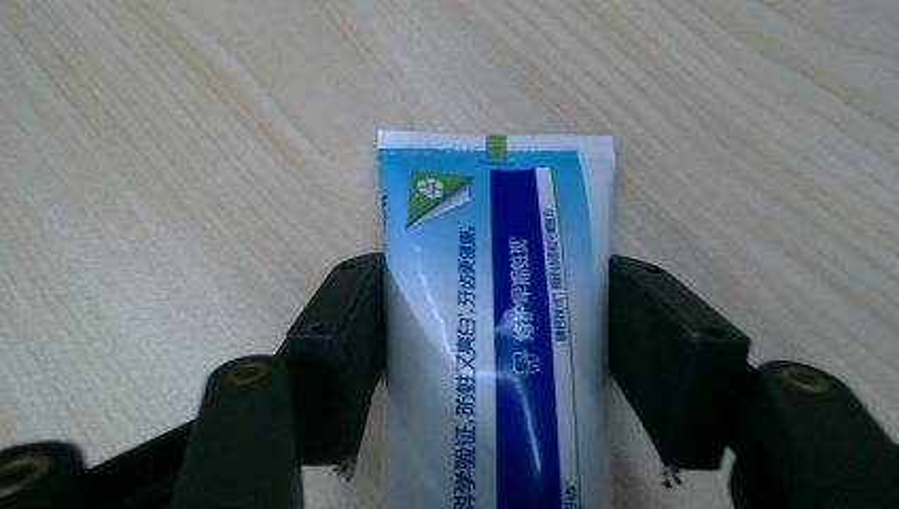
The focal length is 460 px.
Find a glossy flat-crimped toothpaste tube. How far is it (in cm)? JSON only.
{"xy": [497, 200], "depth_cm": 10.5}
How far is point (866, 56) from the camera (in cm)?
13.1
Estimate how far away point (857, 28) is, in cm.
13.3
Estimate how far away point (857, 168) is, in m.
0.12
